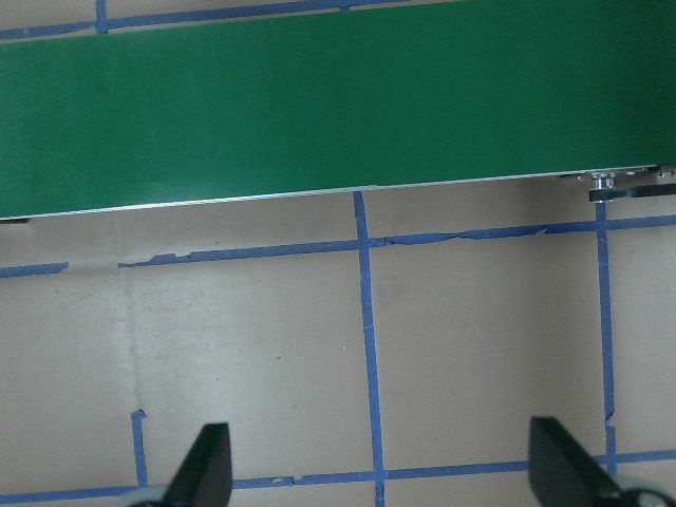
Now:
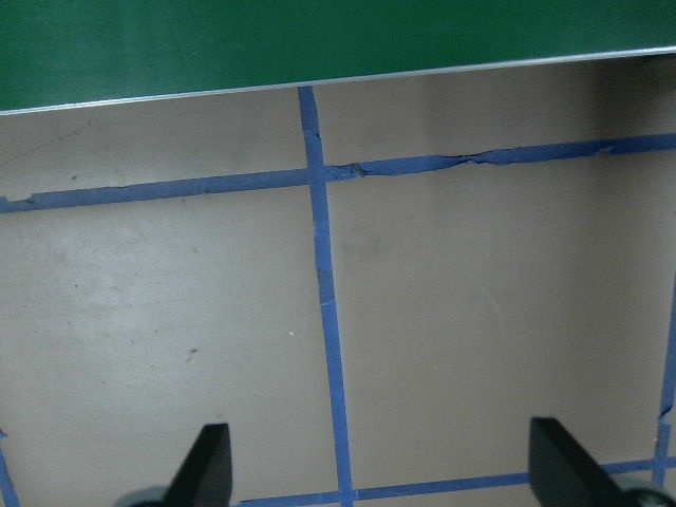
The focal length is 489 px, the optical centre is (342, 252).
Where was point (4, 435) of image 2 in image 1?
[145, 416]
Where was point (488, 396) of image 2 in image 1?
[478, 398]
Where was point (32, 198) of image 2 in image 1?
[190, 254]
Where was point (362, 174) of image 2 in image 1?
[391, 244]
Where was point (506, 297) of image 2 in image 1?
[486, 325]
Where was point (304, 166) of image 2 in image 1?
[356, 238]
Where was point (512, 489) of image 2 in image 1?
[501, 475]
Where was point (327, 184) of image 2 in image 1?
[370, 249]
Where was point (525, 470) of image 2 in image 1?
[512, 461]
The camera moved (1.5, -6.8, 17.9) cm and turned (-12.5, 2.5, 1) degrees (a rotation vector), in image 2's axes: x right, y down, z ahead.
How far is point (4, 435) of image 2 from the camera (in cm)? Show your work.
Same point in image 1: (145, 416)
Lens distortion: small
Without the rotation = (145, 416) rotated by (12.5, -2.5, -1) degrees = (132, 309)
Disparity in x = 132 - 4 = 128 px
Pixels from centre = 132 - 342 = -210 px
Depth = (focal length * move right - pixels from centre * move ahead) / disparity = (489 * 1.5 - (-210) * 17.9) / 128 = (733.5 - (-3759)) / 128 = 4492.5 / 128 = 35.1 cm
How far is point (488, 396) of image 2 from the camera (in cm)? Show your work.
Same point in image 1: (478, 398)
Lens distortion: small
Without the rotation = (478, 398) rotated by (12.5, -2.5, -1) degrees = (452, 284)
Disparity in y = 284 - 396 = -112 px
Pixels from centre = 284 - 252 = 32 px
Depth = (focal length * move down - pixels from centre * move ahead) / disparity = (489 * (-6.8) - 32 * 17.9) / (-112) = (-3325.2 - 572.8) / (-112) = -3898 / (-112) = 34.8 cm
